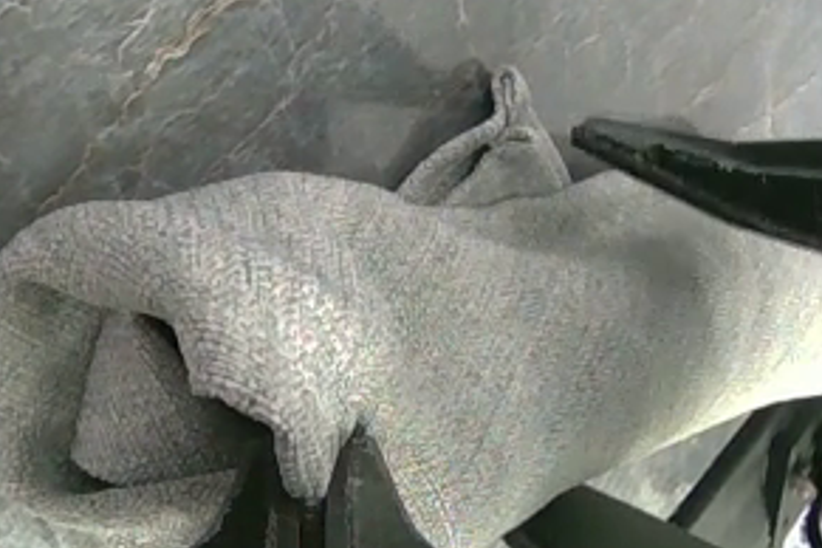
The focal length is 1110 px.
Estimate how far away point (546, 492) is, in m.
0.183
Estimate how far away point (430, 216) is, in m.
0.173
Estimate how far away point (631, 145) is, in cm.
20.0
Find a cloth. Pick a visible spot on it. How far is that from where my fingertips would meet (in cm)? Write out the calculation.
Where the fingertips would meet: pixel (317, 462), depth ≈ 14.9 cm
Cloth: pixel (523, 331), depth ≈ 17.4 cm
Ahead = object depth - fingertip depth = 17.4 - 14.9 = 2.5 cm
Right of the fingertips ≈ 3.2 cm
Down from the fingertips ≈ -1.7 cm
Total distance = √(ahead² + right² + down²) = √(2.5² + 3.2² + (-1.7)²) = 4.4 cm
